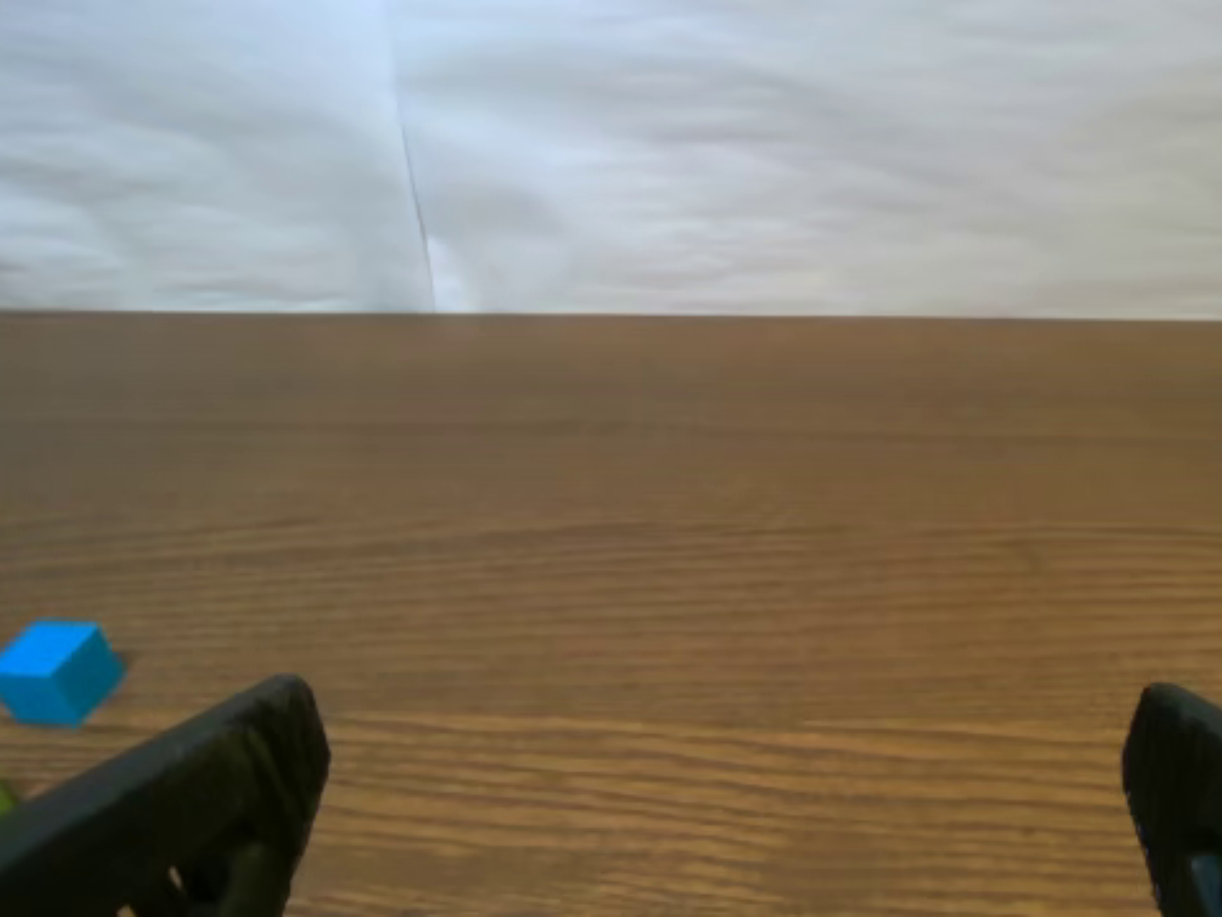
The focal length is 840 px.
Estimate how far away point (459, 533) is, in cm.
41.1
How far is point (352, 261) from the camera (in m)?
0.621
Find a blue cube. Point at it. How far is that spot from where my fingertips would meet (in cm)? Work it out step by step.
Where the fingertips would meet: at (721, 723), depth: about 9.9 cm
Blue cube: at (49, 671), depth: about 29.9 cm
Ahead = object depth - fingertip depth = 29.9 - 9.9 = 20.0 cm
Right of the fingertips: about -24.3 cm
Down from the fingertips: about 4.3 cm
Distance = sqrt(ahead^2 + right^2 + down^2) = sqrt(20.0^2 + (-24.3)^2 + 4.3^2) = 31.8 cm
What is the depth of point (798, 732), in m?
0.310
